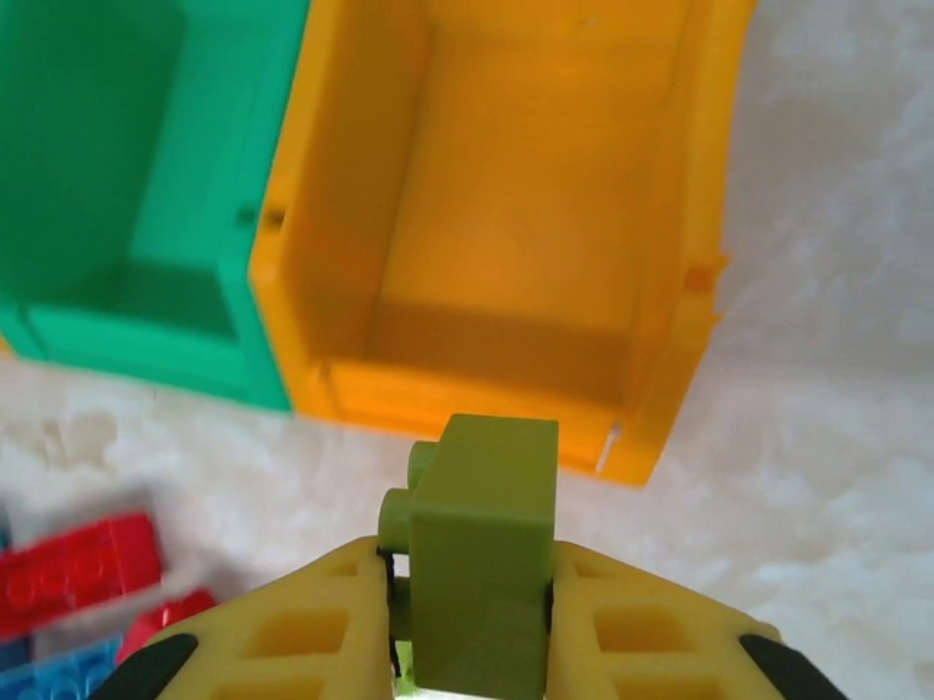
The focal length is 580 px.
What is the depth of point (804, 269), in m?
0.207
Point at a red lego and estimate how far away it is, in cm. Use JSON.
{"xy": [85, 568], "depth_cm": 22.3}
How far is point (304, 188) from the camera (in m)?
0.161
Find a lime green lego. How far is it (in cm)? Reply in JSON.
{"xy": [472, 521], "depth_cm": 7.7}
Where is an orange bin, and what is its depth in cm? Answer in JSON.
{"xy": [488, 239], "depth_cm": 22.6}
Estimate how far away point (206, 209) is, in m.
0.251
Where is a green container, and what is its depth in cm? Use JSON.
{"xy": [143, 105], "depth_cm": 24.9}
